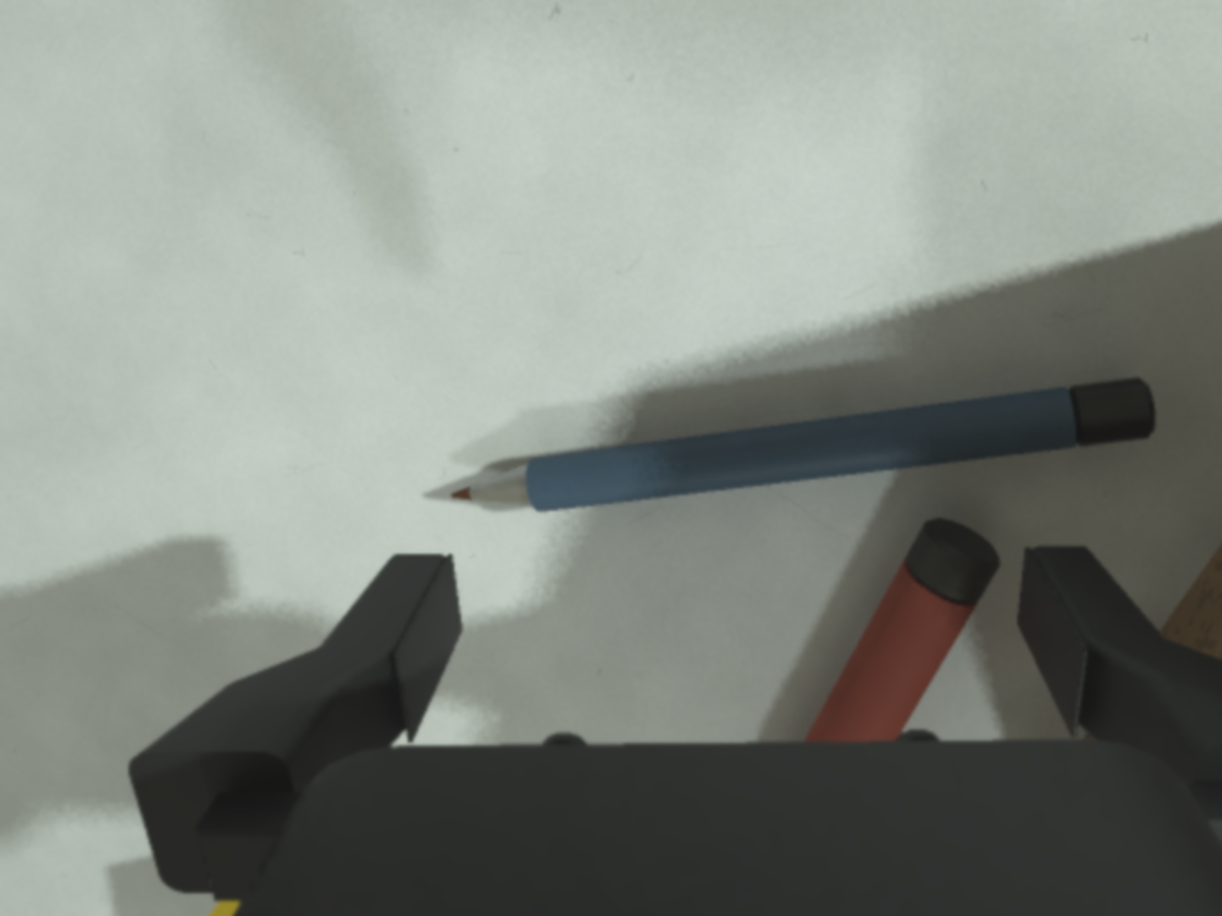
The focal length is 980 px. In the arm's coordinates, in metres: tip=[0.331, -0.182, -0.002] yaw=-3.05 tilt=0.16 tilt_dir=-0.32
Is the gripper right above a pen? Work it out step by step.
Pen: pixel (831, 446)
Going straight down, the gripper lands at: (766, 492)
Offset right in the image ≈ 0.012 m
Offset up in the image ≈ 0.014 m
Image right, in the arm's axes = (cos(yaw), sin(yaw)) = (cos(-3.05), sin(-3.05)) = (-0.996, -0.091)
Image up, in the arm's axes = (-sin(yaw), cos(yaw)) = (0.091, -0.996)
Move = offset right × image right + offset up × image up = 0.012 × (-0.996, -0.091) + 0.014 × (0.091, -0.996) = (-0.011, -0.015) m
New position = tip + move = (0.331, -0.182) + (-0.011, -0.015) = (0.320, -0.197) m
Length of the move = √((-0.011)² + (-0.015)²) = 0.019 m
Lined up (within 0.02 m)? 0.019 < 0.02, so yes
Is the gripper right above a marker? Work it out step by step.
Marker: pixel (908, 633)
Going straight down, the gripper lands at: (766, 492)
Offset right in the image ≈ 0.026 m
Offset up in the image ≈ -0.019 m
Image right, in the arm's axes = (cos(yaw), sin(yaw)) = (cos(-3.05), sin(-3.05)) = (-0.996, -0.091)
Image up, in the arm's axes = (-sin(yaw), cos(yaw)) = (0.091, -0.996)
Move = offset right × image right + offset up × image up = 0.026 × (-0.996, -0.091) + (-0.019) × (0.091, -0.996) = (-0.028, 0.017) m
New position = tip + move = (0.331, -0.182) + (-0.028, 0.017) = (0.303, -0.165) m
Length of the move = √((-0.028)² + 0.017²) = 0.033 m
Lined up (within 0.02 m)? 0.033 ≥ 0.02, so no
